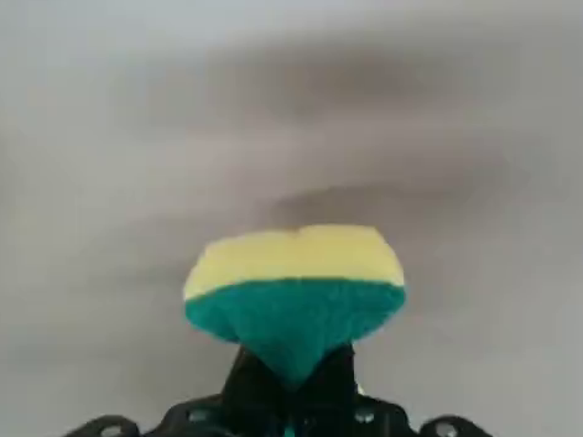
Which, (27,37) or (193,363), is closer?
(27,37)

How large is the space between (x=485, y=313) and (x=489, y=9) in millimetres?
136

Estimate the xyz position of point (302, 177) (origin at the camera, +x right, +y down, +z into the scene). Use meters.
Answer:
(0.005, -0.017, 0.200)

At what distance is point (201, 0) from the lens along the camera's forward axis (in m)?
0.17

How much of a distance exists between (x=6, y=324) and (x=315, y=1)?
20.4cm

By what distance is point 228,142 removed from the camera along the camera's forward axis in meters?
0.20

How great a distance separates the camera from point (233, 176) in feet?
0.66

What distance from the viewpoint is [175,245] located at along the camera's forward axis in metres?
0.22

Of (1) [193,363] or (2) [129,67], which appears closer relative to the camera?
(2) [129,67]

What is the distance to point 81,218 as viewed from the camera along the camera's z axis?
0.21 metres

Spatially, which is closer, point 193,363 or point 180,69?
point 180,69

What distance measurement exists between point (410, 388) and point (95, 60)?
20.8 cm

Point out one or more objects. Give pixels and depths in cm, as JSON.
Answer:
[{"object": "sponge", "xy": [293, 292], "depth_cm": 13.0}]

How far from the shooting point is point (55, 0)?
0.18 meters

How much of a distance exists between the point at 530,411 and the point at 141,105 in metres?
0.24

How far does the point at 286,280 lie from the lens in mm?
131

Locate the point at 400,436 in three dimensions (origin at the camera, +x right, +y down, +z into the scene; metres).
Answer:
(0.024, 0.047, 0.102)

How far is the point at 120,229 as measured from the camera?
21.4 cm
